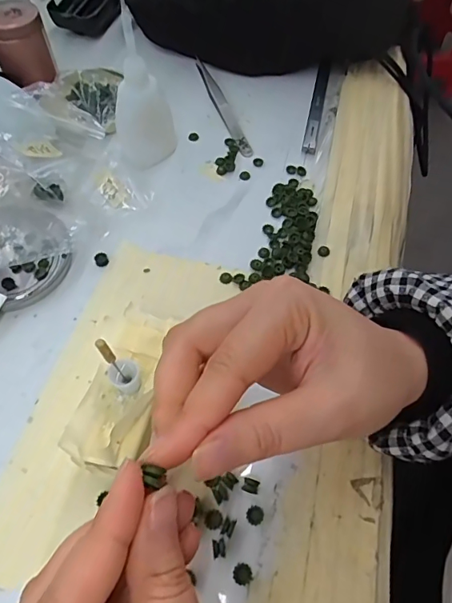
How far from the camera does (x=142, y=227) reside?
12.88 inches

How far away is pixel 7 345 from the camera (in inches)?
11.44

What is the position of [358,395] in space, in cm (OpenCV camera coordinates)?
(5.2, 3.7, 18.2)

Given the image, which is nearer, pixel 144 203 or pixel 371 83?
pixel 144 203

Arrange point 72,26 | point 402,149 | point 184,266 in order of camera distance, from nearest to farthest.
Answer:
1. point 184,266
2. point 402,149
3. point 72,26

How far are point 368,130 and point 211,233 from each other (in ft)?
0.543

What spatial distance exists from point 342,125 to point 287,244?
0.449ft

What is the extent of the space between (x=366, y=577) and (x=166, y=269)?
0.681ft

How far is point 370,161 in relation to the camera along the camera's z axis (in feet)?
1.165

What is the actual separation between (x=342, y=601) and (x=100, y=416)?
144 millimetres

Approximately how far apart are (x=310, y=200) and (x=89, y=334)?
18.2 cm

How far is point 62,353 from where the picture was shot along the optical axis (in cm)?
28.9

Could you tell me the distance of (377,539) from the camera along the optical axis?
0.239 metres

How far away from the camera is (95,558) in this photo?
0.461 ft

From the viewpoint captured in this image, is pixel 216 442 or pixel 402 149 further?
pixel 402 149

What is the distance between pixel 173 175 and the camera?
0.356 metres

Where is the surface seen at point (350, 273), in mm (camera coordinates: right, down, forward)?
(86, -20, 313)

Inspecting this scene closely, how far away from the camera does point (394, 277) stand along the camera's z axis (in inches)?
9.99

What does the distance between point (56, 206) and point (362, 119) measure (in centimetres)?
25.8

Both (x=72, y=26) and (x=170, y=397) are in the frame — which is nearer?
(x=170, y=397)

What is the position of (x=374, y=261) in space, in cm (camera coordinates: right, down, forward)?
(10.4, -2.9, 32.0)

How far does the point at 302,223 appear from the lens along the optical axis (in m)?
0.327

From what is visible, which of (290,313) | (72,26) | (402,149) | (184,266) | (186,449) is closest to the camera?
(186,449)
